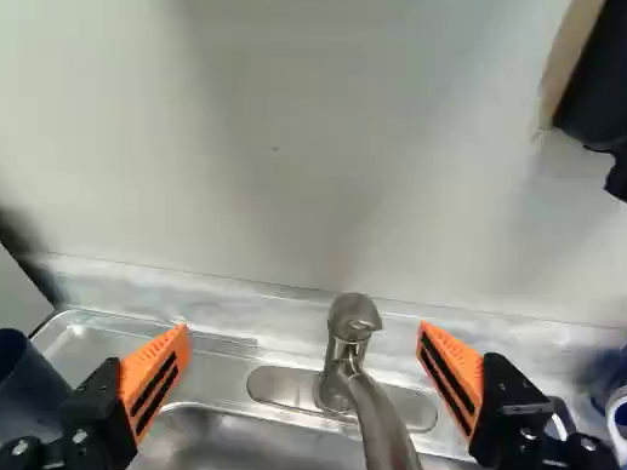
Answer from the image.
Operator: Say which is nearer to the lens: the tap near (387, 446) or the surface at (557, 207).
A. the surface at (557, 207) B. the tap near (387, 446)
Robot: B.
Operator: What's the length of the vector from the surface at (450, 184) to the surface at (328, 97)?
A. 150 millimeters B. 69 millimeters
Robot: A.
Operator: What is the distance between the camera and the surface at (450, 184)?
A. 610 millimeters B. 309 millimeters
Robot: B.
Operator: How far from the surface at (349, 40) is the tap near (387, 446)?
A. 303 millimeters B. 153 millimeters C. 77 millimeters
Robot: A.
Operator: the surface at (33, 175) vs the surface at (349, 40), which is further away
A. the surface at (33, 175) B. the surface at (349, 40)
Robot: A.
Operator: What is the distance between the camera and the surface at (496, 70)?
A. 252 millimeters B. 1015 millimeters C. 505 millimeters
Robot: A.
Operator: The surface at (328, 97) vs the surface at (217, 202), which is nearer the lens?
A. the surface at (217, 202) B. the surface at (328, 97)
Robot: B.
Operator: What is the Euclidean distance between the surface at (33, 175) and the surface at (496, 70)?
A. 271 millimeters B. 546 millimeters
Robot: B.
